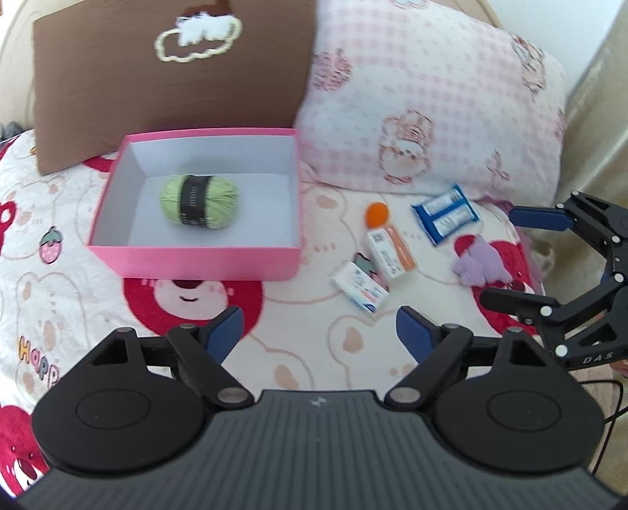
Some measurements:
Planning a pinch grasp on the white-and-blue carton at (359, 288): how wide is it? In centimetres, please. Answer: Looks like 4.6 centimetres.
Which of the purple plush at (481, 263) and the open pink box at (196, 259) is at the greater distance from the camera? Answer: The purple plush sits farther back.
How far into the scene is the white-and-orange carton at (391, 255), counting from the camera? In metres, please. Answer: About 0.435 metres from the camera.
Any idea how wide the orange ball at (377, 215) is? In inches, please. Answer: I'd estimate 1.6 inches.
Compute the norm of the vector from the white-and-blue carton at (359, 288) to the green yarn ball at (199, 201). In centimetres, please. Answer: The distance is about 26.2 centimetres.
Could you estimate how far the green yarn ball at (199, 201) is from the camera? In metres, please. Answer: Depth: 0.393 metres.
